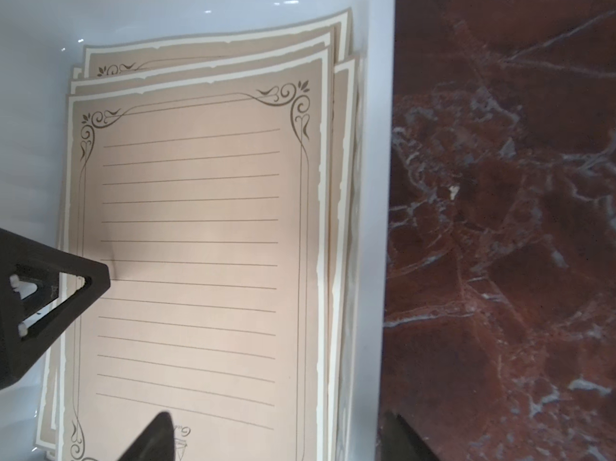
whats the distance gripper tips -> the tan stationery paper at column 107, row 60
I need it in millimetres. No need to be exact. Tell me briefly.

239 mm, roughly.

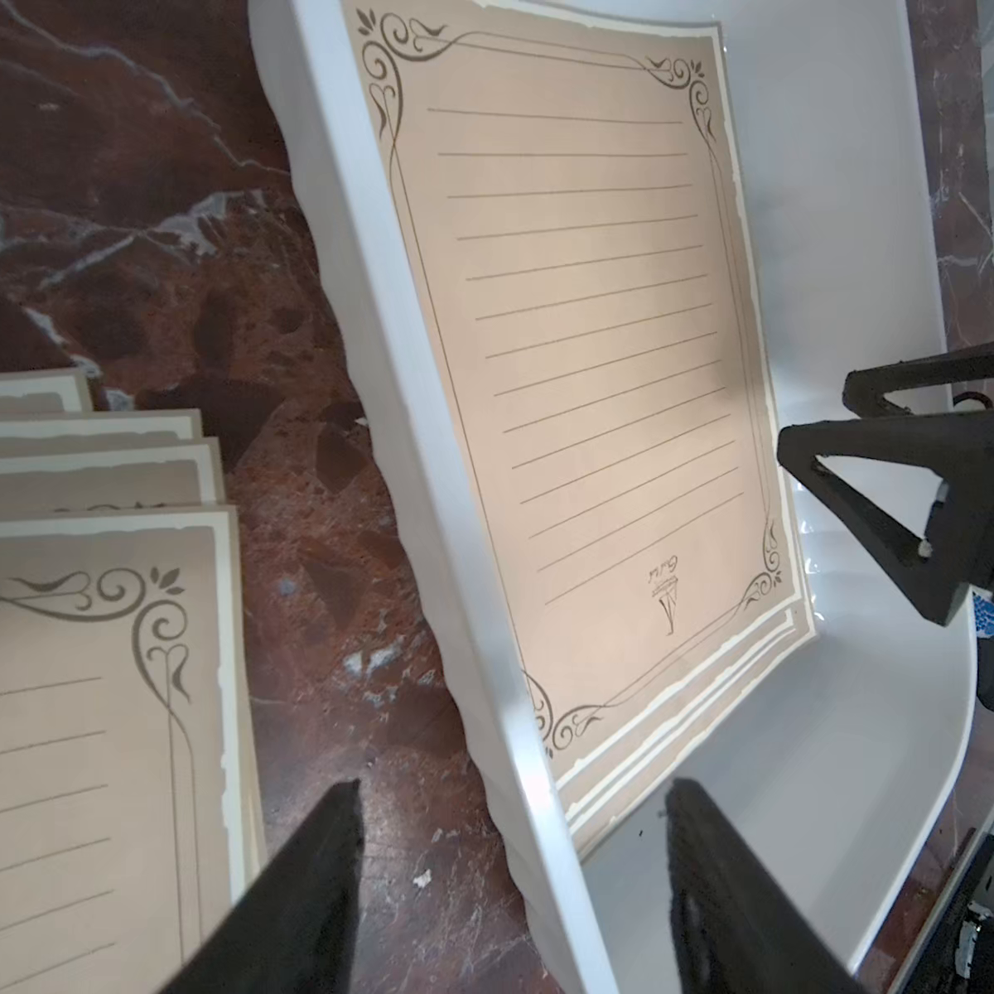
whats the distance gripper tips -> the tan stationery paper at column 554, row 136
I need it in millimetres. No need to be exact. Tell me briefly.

201 mm, roughly.

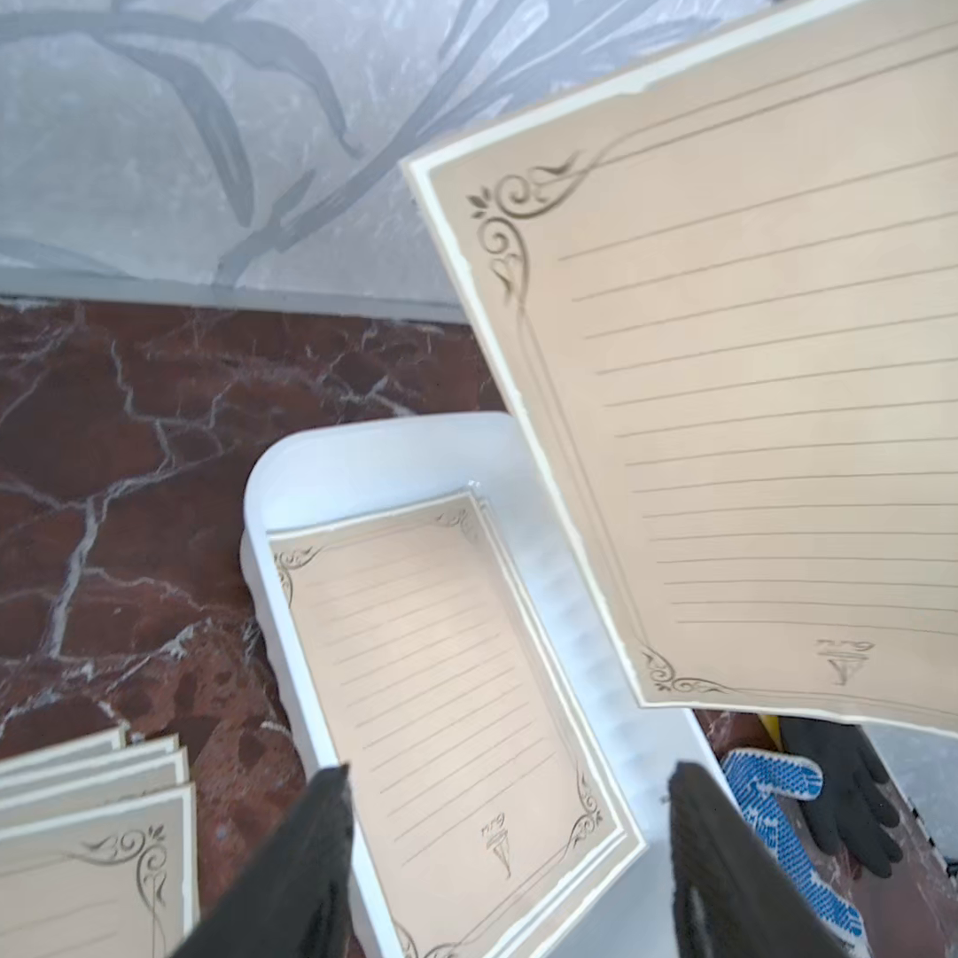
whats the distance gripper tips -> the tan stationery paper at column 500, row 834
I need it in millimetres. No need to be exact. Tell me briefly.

317 mm, roughly.

